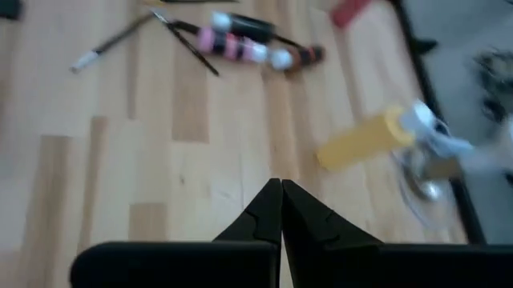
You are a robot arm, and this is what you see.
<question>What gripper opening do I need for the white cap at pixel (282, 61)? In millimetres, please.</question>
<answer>34 mm</answer>
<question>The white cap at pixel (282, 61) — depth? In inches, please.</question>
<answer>15.9 in</answer>
